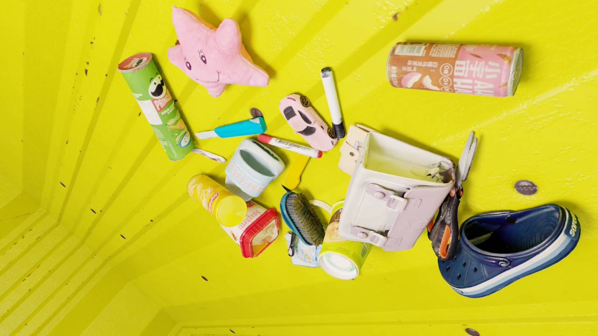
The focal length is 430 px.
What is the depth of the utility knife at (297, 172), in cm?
86.1
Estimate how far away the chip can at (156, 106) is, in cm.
92.0
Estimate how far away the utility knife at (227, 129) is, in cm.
88.9
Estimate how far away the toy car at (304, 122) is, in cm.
73.5
